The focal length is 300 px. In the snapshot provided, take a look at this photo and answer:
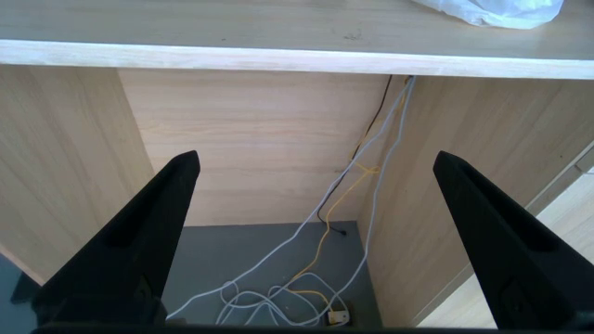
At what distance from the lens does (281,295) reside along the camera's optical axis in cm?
106.1

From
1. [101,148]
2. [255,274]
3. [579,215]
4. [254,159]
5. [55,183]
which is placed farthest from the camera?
[255,274]

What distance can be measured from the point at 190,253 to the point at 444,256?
836 millimetres

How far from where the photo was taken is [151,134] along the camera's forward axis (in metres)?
0.86

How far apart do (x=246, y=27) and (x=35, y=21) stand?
18.4 centimetres

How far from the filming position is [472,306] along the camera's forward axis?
0.71 meters

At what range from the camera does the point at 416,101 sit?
76.8 centimetres

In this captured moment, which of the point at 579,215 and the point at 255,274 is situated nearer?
the point at 579,215

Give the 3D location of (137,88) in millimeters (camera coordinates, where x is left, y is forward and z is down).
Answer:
(379, 756, -215)

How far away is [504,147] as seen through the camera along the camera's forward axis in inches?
20.37

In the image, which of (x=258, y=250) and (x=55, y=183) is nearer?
(x=55, y=183)

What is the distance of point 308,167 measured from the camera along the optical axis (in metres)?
1.01

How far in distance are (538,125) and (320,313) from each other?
839 mm

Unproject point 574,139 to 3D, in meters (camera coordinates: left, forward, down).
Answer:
(-0.380, 0.409, -0.050)

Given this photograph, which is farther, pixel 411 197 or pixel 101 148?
pixel 411 197

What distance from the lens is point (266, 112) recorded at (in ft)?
2.77

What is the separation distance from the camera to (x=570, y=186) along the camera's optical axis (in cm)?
41.7

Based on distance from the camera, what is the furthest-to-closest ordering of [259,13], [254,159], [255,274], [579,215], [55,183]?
1. [255,274]
2. [254,159]
3. [55,183]
4. [579,215]
5. [259,13]

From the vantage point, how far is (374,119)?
0.87 m

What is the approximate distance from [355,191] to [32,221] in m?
0.90

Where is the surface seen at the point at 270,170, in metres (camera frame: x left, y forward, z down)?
(0.071, 1.009, -0.018)

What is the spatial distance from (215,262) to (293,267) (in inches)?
11.03

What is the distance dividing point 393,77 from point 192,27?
0.62m
